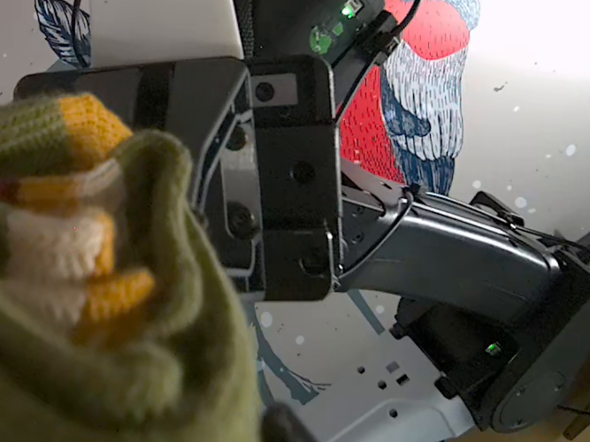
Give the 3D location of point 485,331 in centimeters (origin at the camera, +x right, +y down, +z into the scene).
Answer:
(11.3, 6.1, 48.1)

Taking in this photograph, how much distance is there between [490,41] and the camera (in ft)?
2.579

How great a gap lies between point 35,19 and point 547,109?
0.611 meters

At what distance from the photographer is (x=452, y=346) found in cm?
49.4

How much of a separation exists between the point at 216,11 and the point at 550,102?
2.383 feet

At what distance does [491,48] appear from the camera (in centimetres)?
78.9

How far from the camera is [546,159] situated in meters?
0.854

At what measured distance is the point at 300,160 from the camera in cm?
19.7

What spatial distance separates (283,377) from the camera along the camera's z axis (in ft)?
2.892

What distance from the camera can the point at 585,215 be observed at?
0.892 m

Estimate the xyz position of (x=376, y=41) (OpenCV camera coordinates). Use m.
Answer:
(0.033, -0.072, 0.271)

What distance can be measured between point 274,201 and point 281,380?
0.713 meters

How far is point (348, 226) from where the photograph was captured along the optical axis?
330mm

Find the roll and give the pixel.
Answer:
(64,353)
